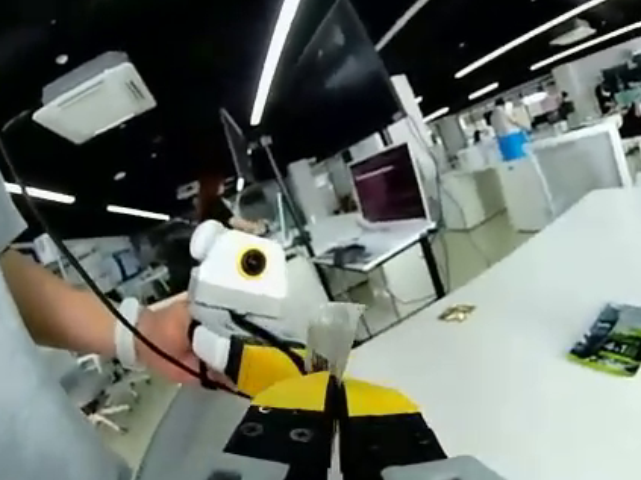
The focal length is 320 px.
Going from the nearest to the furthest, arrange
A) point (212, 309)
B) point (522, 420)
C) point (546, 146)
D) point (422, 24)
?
point (212, 309), point (522, 420), point (546, 146), point (422, 24)

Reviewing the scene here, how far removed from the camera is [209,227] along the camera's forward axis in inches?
10.15

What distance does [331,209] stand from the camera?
557.6cm

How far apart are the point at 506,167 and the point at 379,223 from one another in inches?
89.78

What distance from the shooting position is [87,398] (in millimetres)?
1749

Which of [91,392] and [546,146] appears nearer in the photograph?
[546,146]

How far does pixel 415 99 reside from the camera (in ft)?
15.728

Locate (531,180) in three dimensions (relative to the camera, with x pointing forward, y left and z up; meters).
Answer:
(2.357, -1.855, 0.510)

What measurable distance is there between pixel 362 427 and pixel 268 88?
3695 mm

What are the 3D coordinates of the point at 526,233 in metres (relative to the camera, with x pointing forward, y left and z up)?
(2.637, -1.982, 0.044)

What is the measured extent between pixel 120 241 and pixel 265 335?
5.478 metres

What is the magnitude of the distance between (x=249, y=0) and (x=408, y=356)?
261.9cm

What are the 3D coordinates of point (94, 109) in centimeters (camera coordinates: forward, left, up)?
(192.7, 180.9, 101.3)

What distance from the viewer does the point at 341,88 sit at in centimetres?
81.1

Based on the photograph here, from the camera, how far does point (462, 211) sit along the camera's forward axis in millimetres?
3526

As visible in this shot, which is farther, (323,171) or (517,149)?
(323,171)

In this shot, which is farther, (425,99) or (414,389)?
(425,99)

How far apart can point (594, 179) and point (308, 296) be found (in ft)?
5.433

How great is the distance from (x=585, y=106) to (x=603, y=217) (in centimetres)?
508.4

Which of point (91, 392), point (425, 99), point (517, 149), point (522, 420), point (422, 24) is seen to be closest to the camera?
point (522, 420)

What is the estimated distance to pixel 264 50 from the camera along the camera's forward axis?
107.99 inches

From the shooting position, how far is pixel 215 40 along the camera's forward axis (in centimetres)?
229.8

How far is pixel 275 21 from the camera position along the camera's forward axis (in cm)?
220.9
